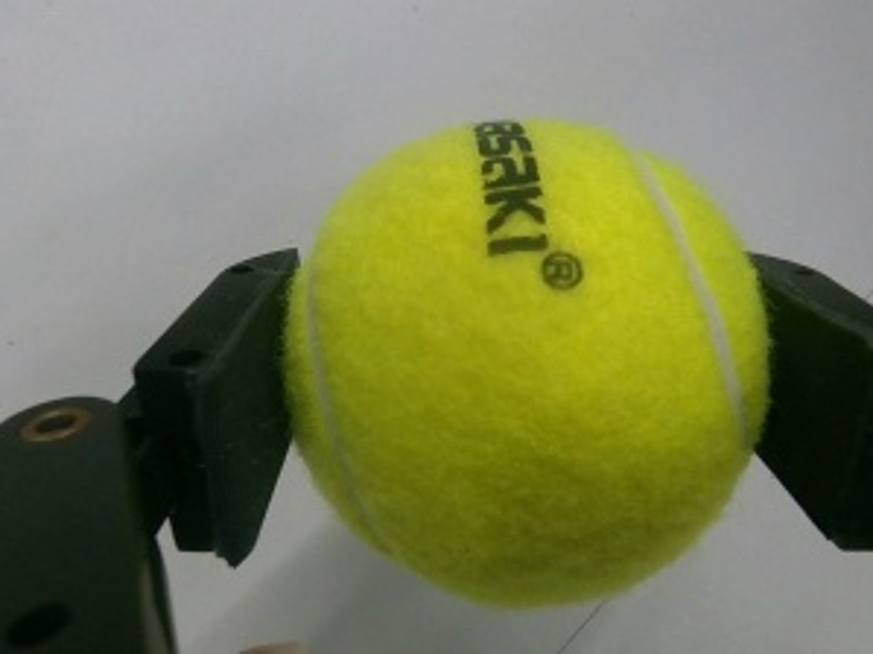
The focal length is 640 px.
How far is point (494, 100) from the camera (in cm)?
22.4
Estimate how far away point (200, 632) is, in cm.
14.8
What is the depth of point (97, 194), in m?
0.188
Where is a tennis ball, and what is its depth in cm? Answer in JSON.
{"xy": [527, 372], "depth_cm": 7.3}
